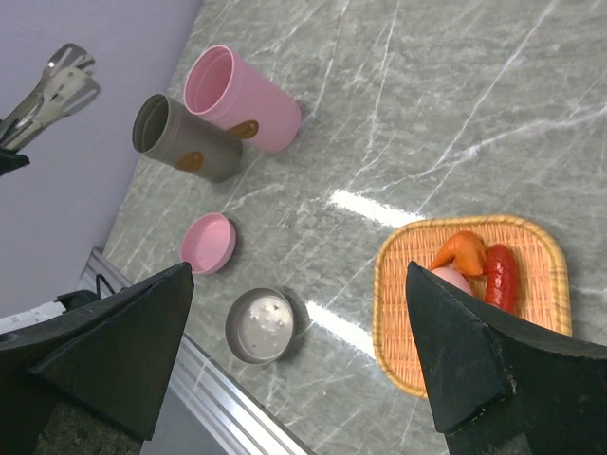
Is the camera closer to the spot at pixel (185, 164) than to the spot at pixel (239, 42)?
Yes
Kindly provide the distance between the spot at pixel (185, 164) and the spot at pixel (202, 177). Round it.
6 cm
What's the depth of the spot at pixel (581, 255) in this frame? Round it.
37 cm
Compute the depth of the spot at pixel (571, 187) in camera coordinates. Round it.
39 cm
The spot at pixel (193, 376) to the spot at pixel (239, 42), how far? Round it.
65 cm
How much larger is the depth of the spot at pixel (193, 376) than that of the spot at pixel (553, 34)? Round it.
21 cm
